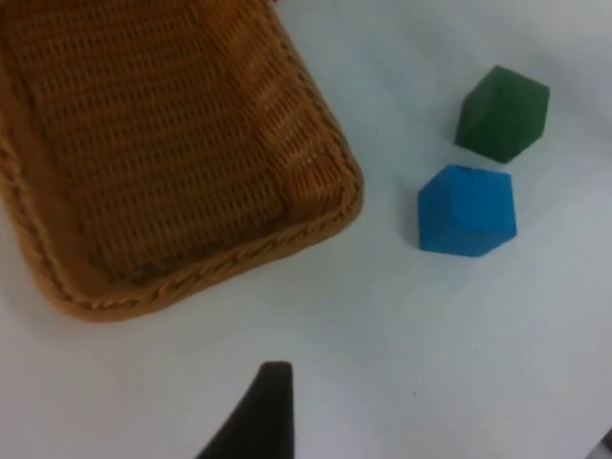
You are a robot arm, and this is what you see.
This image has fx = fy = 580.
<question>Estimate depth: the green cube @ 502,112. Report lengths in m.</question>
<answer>0.443 metres</answer>
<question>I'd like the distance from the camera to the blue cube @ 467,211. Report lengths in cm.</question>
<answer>40.2 centimetres</answer>
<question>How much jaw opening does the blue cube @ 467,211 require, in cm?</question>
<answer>6.9 centimetres</answer>
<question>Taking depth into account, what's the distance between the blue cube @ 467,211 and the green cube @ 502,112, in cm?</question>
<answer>9.5 centimetres</answer>
